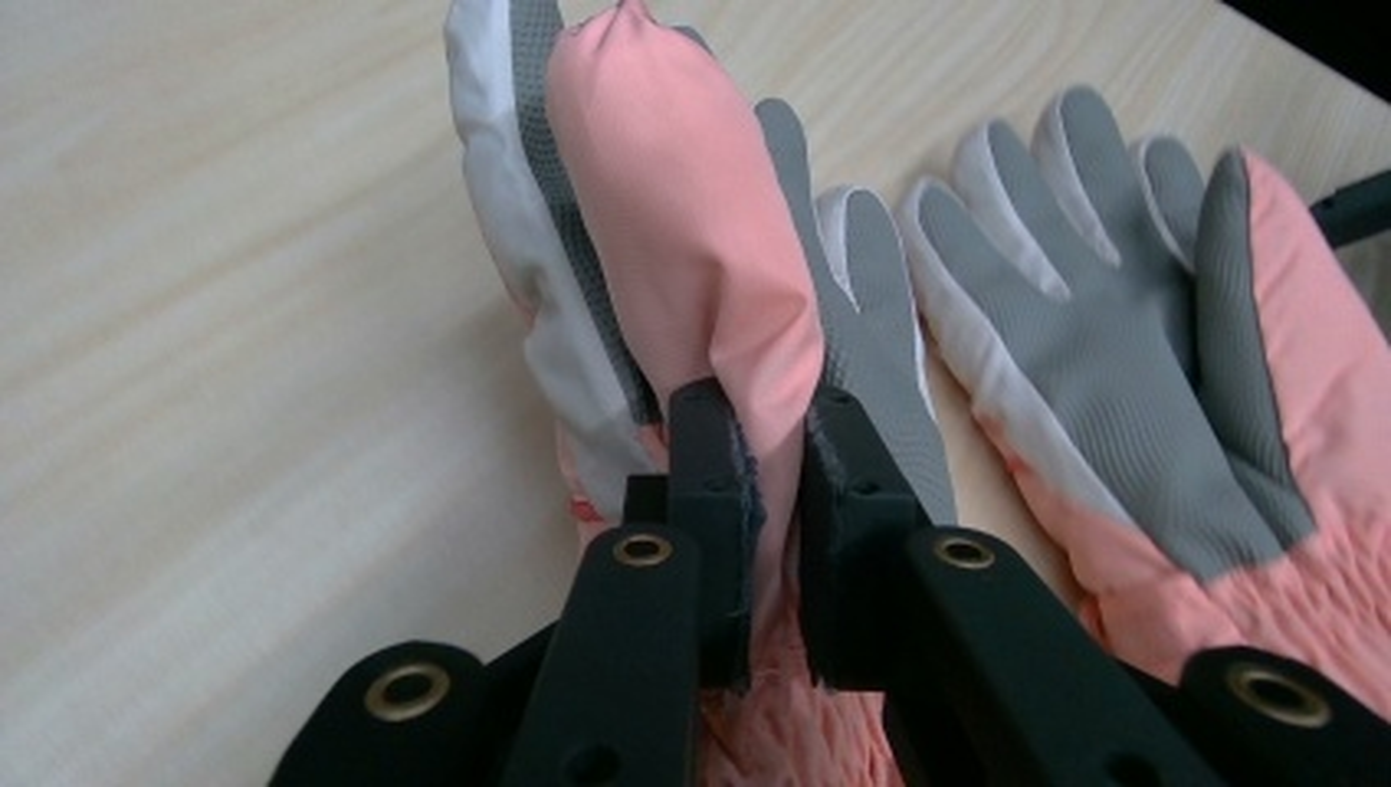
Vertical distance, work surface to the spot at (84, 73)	0.0 cm.
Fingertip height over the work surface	6.1 cm.
